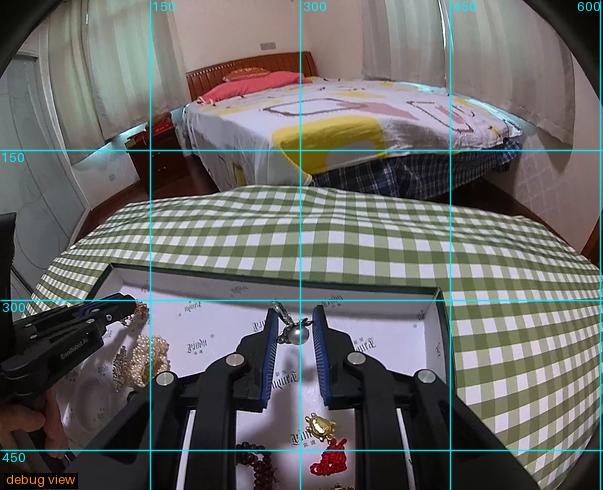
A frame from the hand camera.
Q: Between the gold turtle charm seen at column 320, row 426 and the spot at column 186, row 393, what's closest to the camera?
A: The spot at column 186, row 393
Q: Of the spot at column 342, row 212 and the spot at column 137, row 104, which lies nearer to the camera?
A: The spot at column 342, row 212
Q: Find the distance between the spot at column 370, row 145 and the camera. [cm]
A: Roughly 36.7 cm
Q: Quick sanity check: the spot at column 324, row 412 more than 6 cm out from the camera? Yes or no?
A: Yes
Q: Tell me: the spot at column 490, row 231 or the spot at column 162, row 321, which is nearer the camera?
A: The spot at column 162, row 321
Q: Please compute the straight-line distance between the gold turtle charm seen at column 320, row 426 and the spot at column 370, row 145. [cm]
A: Roughly 41.8 cm
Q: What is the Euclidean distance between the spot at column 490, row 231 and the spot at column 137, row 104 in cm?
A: Roughly 243.1 cm
